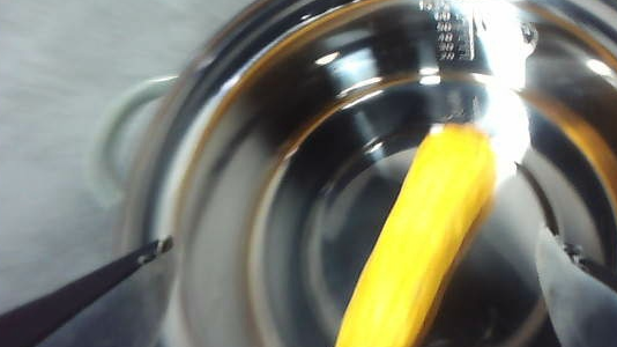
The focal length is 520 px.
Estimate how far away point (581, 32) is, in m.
0.216
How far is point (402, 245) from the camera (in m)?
0.227
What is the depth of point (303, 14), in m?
0.240
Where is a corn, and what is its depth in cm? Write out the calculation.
Position in the image: (446, 192)
Endpoints: (375, 244), (446, 277)
Apparent size = √((446 - 375)² + (277 - 244)²) = 78 px
Physical size ≈ 3.4 cm
Distance from the camera = focal length × physical size / apparent size = 520 × 3.4 / 78 = 22.7 cm
